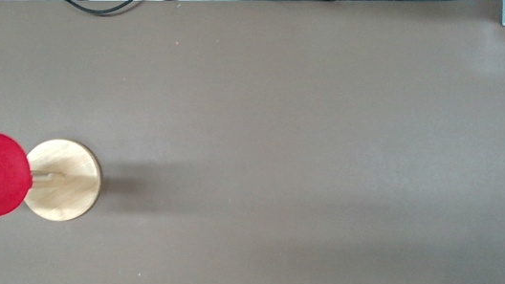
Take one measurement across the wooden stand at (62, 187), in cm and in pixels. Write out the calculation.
Real span ≈ 12.5 cm
Endpoints: (60, 221), (67, 139)
Span in pixels = √((67 - 60)² + (221 - 139)²) = 82 px
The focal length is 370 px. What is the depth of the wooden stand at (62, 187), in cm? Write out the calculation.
Depth = focal length × real span / span in pixels = 370 × 12.5 / 82 = 56.4 cm
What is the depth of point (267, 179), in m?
0.554
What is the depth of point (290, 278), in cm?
55.1
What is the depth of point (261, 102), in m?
0.556
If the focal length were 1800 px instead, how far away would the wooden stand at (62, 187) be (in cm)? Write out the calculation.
Depth = focal length × real span / span in pixels = 1800 × 12.5 / 82 = 274.4 cm
